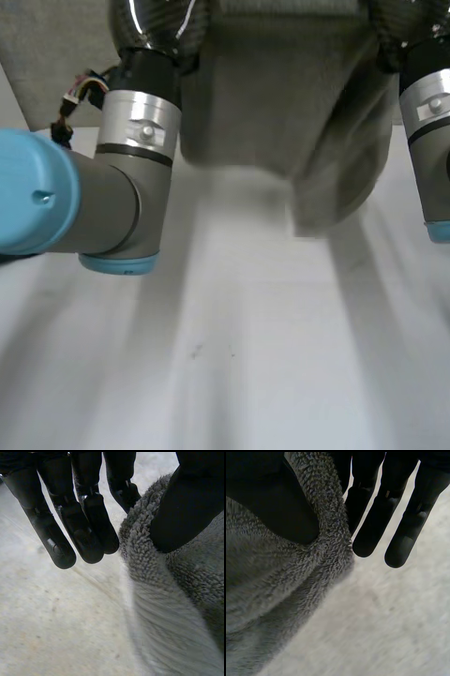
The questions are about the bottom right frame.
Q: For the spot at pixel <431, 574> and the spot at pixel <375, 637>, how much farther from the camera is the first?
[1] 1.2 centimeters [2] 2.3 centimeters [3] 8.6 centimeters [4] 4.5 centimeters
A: 3
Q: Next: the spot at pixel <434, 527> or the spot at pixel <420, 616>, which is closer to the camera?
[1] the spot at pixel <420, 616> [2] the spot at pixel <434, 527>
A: 1
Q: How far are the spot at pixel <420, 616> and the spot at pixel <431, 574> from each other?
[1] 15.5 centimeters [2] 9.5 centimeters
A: 1
